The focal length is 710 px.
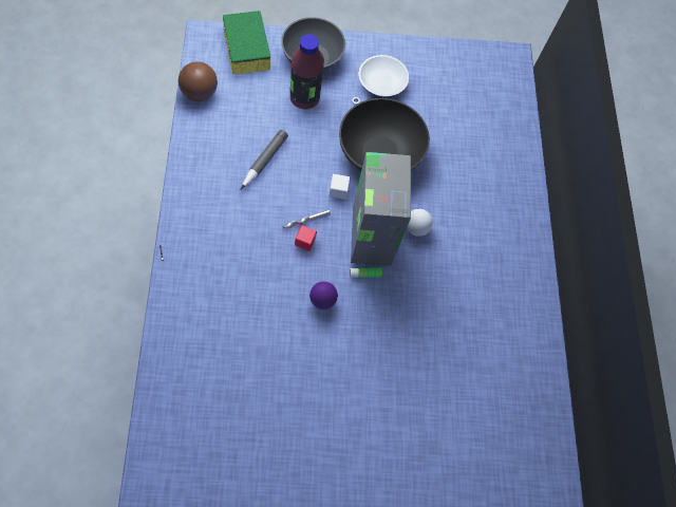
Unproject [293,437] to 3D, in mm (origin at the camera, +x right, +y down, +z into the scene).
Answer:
(-64, 262, 1008)

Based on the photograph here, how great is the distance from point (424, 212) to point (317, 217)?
0.170m

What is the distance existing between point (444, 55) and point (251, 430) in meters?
0.761

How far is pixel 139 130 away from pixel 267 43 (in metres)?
0.935

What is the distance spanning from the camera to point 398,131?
122.7 centimetres

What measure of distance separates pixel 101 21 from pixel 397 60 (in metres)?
1.323

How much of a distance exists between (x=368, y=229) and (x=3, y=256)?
1.261 meters

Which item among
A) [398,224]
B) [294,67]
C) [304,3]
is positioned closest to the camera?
[398,224]

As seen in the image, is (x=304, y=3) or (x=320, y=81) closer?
(x=320, y=81)

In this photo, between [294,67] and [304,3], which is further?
[304,3]

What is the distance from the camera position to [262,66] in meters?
1.251

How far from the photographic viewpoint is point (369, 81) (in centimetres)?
127.3

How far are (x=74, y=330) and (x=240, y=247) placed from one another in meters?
0.880

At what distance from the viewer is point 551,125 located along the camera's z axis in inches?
51.54

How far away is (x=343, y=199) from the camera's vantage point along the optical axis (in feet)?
3.849

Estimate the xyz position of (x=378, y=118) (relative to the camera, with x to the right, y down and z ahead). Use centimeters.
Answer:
(7.0, -23.2, 122.6)

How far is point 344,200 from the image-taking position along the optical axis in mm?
1174

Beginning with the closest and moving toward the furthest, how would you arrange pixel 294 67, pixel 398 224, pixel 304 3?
pixel 398 224, pixel 294 67, pixel 304 3

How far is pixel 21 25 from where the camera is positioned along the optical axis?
7.140 feet

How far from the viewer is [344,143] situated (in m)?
1.190

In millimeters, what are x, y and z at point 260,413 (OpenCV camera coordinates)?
(-112, 230, 1017)

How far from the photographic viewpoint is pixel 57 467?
1659 mm
